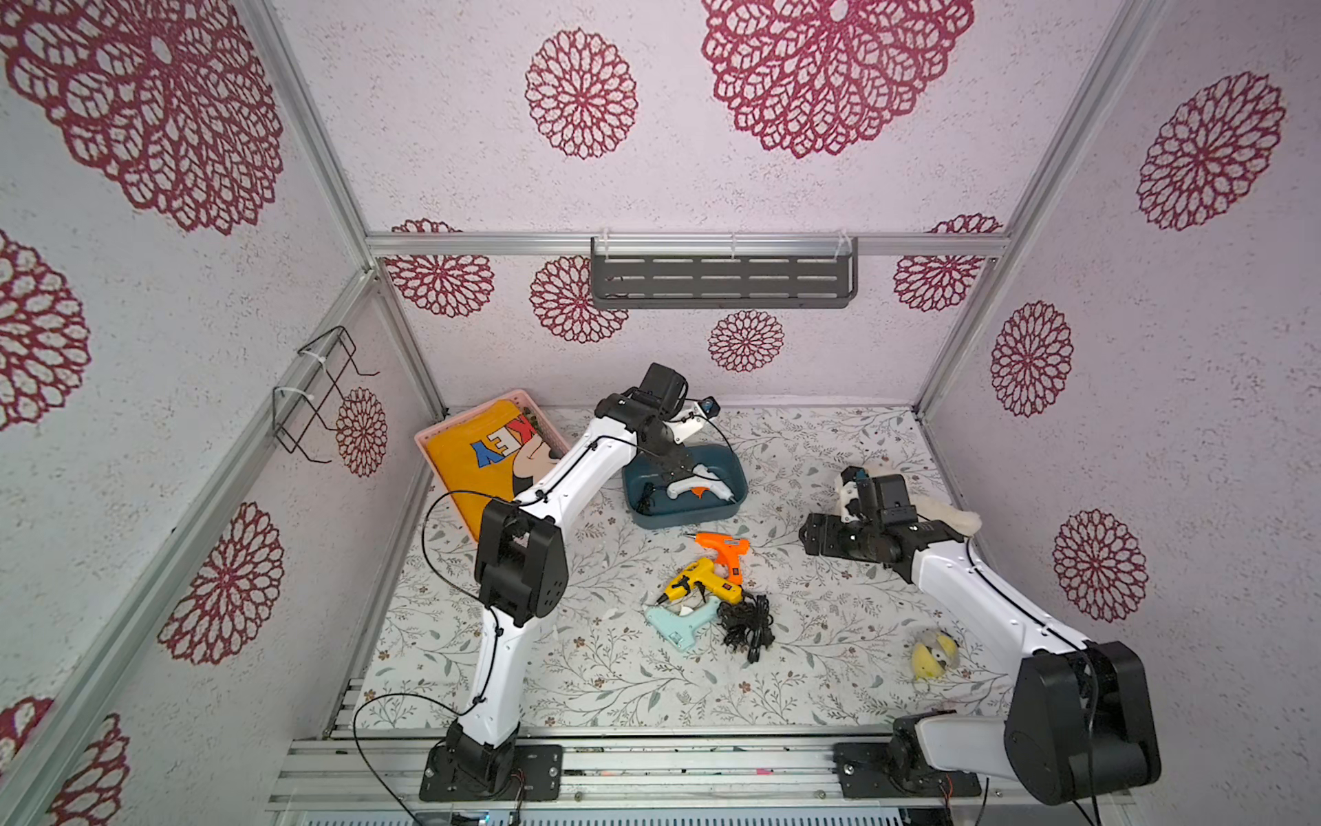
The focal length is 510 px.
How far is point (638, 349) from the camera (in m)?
1.157
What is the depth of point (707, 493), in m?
1.070
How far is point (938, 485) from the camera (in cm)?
110.2
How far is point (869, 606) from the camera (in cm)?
92.5
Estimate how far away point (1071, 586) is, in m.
0.846
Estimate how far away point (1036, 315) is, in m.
0.922
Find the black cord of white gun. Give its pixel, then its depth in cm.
(644, 508), 102.6 cm
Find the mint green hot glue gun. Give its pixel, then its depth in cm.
(679, 629), 87.8 cm
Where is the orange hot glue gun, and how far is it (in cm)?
(728, 549), 97.9 cm
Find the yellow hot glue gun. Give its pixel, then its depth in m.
(701, 573), 0.940 m
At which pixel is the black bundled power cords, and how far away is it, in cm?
(747, 624), 87.4 cm
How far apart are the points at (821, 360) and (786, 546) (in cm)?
45.9
